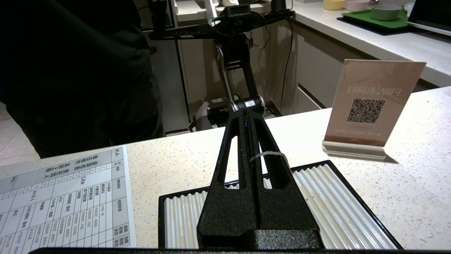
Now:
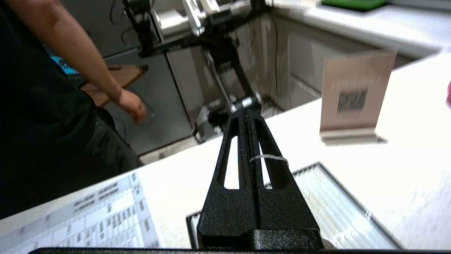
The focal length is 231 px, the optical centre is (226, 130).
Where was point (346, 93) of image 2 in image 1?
[361, 102]
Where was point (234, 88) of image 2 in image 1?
[239, 89]
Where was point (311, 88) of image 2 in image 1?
[317, 101]
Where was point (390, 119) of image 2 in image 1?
[401, 140]
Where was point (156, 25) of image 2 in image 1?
[172, 9]
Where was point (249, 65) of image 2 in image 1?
[258, 68]
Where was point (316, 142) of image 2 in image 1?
[318, 150]
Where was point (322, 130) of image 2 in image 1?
[326, 139]
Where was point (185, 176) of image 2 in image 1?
[172, 161]
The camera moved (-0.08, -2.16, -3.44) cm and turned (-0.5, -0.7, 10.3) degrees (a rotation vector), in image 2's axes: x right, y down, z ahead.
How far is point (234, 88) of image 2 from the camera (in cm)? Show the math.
Match in image 1: (239, 89)
Lens distortion: small
Corrected for the turn = (239, 89) rotated by (0.5, 0.7, -10.3) degrees = (234, 85)
Shift in y = 85 - 88 = -3 px, too small to triangulate
Depth ≈ 175.9 cm
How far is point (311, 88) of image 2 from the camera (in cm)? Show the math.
Match in image 1: (317, 101)
Lens distortion: small
Corrected for the turn = (317, 101) rotated by (0.5, 0.7, -10.3) degrees = (314, 83)
Shift in y = 83 - 88 = -5 px, too small to triangulate
Depth ≈ 126.4 cm
